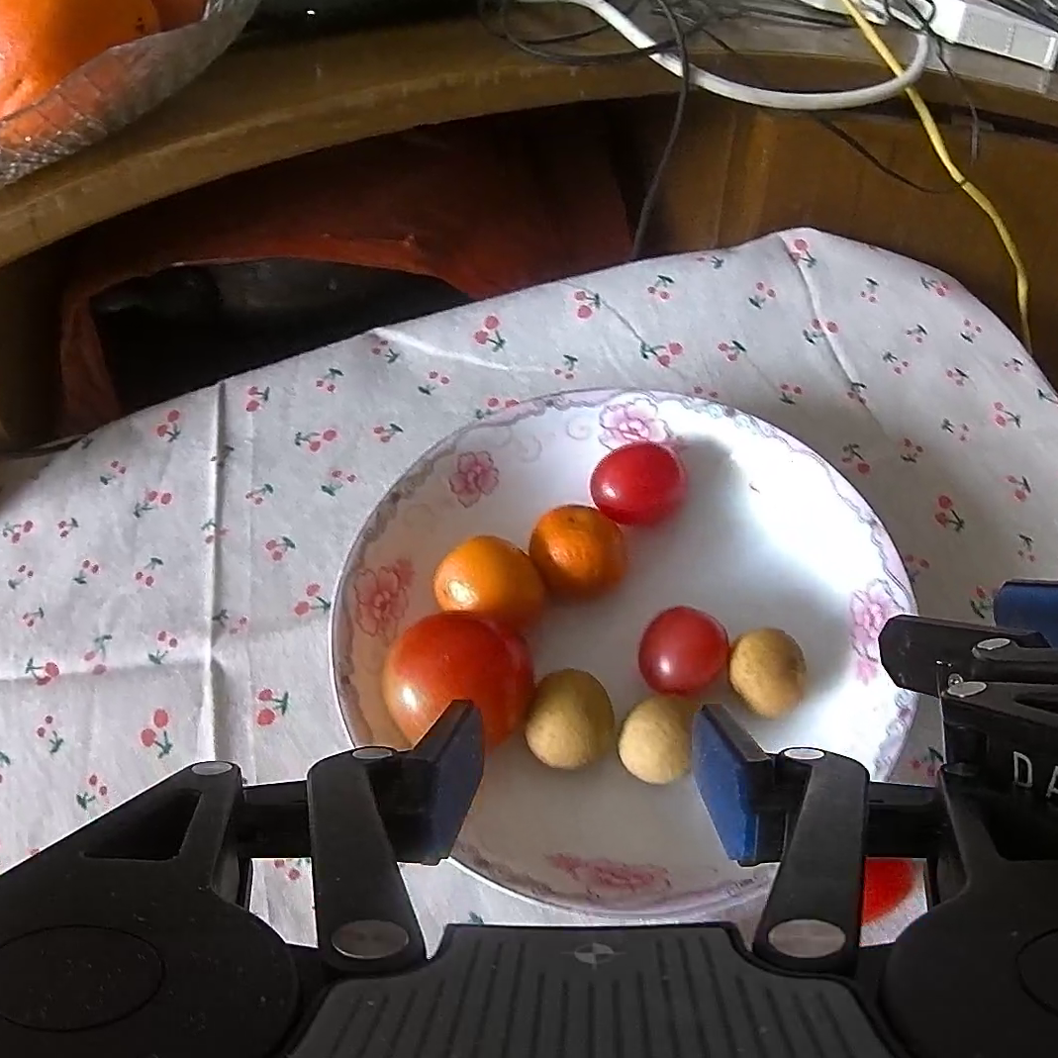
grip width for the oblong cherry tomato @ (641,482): 3.4 centimetres.
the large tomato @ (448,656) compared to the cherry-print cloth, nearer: The large tomato.
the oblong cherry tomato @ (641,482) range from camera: 25.1 centimetres.
